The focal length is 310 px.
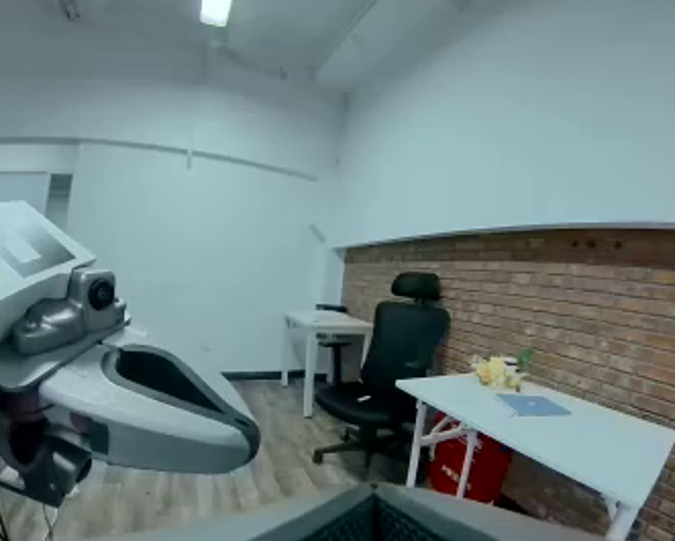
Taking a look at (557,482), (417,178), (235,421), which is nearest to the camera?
(235,421)

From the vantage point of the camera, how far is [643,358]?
2.553 ft

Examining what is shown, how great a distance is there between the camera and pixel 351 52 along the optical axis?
8.759ft

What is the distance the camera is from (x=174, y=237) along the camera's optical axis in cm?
274.2

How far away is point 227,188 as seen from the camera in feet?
9.630

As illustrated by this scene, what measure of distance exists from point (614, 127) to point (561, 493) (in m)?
1.578

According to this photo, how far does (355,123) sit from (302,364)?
253.6 centimetres

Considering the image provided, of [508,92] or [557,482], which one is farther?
[508,92]

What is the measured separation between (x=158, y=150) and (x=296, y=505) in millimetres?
3309

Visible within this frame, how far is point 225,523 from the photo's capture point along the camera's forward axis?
6.4 centimetres

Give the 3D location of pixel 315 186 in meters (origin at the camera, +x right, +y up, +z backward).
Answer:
(-0.238, 0.873, -3.271)

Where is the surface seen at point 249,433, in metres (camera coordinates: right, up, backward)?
(-0.047, -0.081, -0.142)

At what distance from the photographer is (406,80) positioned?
236.0 centimetres

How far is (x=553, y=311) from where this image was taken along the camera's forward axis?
1.175 metres

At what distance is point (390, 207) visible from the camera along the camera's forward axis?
233.7 cm

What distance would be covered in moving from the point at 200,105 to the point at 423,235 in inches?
97.61

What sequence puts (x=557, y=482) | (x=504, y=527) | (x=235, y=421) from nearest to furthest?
1. (x=504, y=527)
2. (x=235, y=421)
3. (x=557, y=482)

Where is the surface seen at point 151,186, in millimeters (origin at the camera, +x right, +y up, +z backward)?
(-1672, 796, -2670)

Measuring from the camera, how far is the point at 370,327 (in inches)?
92.97

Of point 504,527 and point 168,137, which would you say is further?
point 168,137

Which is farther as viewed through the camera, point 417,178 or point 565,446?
point 417,178

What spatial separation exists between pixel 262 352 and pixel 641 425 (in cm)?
296.6

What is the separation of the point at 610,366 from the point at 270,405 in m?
2.391
